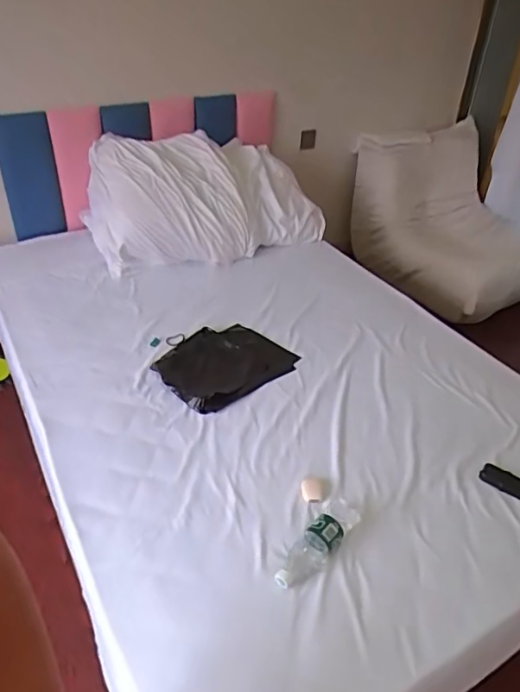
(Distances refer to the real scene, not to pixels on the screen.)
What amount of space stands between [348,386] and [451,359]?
35.4 cm

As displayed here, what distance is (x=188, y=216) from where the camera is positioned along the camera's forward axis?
209.3 centimetres

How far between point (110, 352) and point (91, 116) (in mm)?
1131

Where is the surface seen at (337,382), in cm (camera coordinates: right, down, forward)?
(22.4, 10.6, 156.6)

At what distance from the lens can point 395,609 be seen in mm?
1060

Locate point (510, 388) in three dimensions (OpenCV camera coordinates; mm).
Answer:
(739, 126, 1588)

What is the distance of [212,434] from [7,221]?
143.7 cm

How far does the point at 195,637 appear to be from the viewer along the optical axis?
99.8 cm

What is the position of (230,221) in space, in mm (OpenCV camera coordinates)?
(-120, -501, 2171)

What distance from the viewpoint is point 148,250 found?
2.047 meters

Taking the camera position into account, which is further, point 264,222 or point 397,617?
point 264,222

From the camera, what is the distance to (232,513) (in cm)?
118.9

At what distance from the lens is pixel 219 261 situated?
85.70 inches

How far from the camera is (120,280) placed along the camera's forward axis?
212.7 centimetres

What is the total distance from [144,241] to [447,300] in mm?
1463

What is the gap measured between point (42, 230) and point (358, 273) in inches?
53.37

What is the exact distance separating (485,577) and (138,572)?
0.702 metres

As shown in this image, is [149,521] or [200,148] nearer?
[149,521]

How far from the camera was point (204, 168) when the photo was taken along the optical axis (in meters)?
2.256

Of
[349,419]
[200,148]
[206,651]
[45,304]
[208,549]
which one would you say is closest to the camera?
[206,651]

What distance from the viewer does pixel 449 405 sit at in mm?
1485

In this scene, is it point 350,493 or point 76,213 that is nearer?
point 350,493

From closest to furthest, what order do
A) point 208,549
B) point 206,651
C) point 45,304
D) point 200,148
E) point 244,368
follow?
point 206,651
point 208,549
point 244,368
point 45,304
point 200,148
